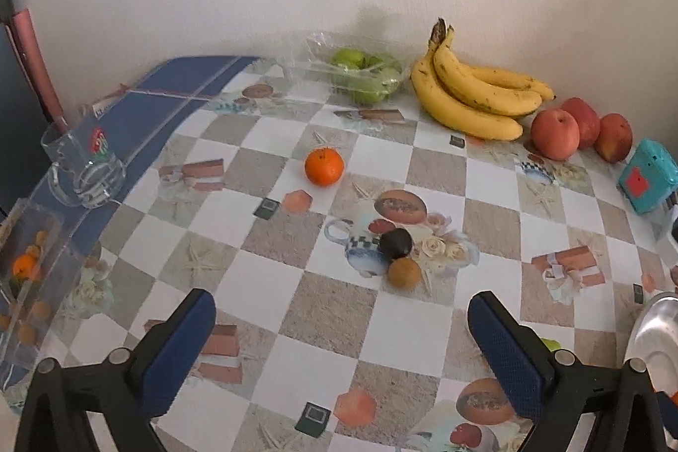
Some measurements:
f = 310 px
60 mm of clearance, enough for the lone orange? Reply YES or NO.
=> YES
